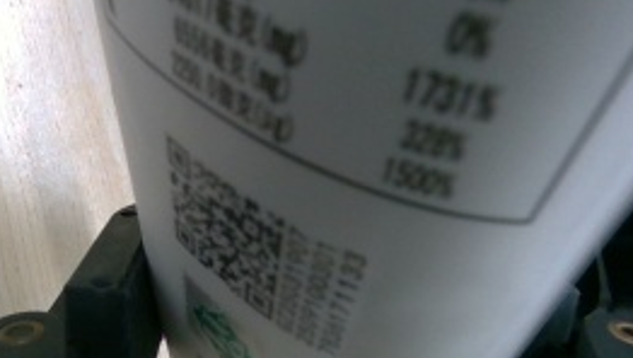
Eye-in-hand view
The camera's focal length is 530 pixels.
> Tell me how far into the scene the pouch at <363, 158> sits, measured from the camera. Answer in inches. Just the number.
1.8
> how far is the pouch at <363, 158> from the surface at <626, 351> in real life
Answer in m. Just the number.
0.048
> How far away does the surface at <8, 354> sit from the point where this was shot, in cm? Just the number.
5.8
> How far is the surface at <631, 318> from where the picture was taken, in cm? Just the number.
7.6
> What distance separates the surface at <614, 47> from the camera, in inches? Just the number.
1.5
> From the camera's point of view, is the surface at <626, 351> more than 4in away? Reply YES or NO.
NO
